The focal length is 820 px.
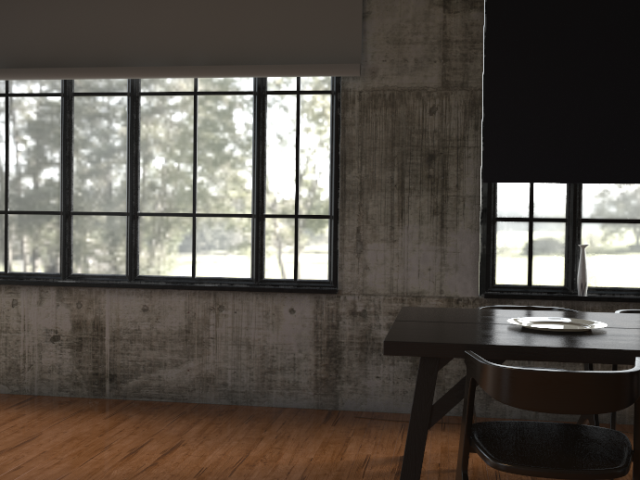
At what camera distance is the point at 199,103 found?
23.0 ft

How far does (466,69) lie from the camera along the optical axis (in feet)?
21.5

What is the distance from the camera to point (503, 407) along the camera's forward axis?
21.6 feet

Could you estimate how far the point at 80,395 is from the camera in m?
7.13

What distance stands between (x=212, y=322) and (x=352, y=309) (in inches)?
46.7

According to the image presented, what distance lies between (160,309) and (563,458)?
14.0 ft

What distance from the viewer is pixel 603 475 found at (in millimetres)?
3293

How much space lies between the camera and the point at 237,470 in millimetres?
5122

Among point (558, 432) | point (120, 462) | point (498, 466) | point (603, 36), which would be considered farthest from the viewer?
point (603, 36)

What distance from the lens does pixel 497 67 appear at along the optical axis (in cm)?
654

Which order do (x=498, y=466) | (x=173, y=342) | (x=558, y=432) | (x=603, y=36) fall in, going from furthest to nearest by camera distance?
(x=173, y=342)
(x=603, y=36)
(x=558, y=432)
(x=498, y=466)

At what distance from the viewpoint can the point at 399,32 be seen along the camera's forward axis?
6641 millimetres

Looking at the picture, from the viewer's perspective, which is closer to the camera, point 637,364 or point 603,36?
point 637,364

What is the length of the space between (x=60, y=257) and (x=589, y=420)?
15.0 ft

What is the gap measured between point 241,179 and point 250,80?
0.84m

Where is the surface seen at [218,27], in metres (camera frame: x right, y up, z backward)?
(-0.84, 1.77, -6.83)

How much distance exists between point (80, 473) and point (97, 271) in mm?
2512

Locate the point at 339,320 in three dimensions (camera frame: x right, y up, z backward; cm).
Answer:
(16, -66, -676)

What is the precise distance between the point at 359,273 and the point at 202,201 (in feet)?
4.88

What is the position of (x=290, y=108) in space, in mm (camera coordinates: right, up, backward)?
(-245, 1100, -6893)

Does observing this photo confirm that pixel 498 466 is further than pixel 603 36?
No

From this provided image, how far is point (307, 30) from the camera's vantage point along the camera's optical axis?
672cm

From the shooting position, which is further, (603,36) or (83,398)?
(83,398)
